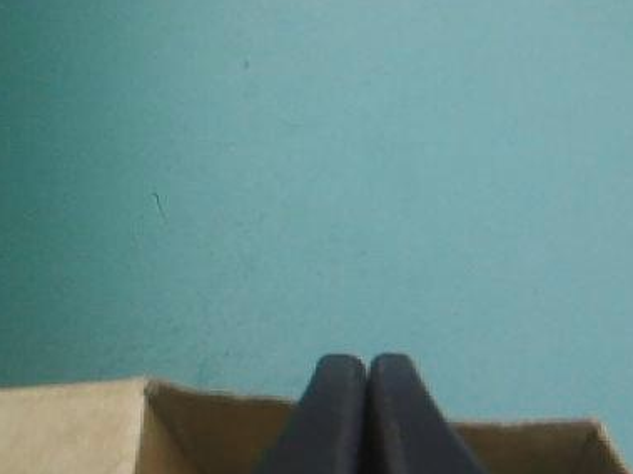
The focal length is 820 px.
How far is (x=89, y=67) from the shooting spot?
1.462 feet

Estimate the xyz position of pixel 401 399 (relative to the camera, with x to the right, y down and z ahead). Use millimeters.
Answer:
(11, 20, 103)

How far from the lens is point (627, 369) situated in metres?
0.371

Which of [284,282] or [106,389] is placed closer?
[106,389]

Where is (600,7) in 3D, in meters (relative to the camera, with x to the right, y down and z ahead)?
(0.160, -0.129, 0.453)

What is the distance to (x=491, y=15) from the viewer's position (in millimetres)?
453

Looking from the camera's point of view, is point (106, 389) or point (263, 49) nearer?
point (106, 389)

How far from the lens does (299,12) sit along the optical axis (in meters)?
0.457

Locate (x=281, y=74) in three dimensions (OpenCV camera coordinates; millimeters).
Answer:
(-19, -88, 441)

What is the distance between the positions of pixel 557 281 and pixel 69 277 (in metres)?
0.231

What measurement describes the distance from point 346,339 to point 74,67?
0.686ft

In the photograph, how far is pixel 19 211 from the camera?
16.27 inches

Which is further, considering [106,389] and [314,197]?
[314,197]

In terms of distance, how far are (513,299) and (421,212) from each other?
0.061 m

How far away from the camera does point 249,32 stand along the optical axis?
45.3 cm

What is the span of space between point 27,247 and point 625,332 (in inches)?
11.20

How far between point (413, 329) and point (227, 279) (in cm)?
9.1

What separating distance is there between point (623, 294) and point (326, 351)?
0.467 ft

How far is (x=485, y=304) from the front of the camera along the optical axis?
386 mm

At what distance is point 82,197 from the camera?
41.5cm

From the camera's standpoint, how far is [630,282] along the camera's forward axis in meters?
0.388
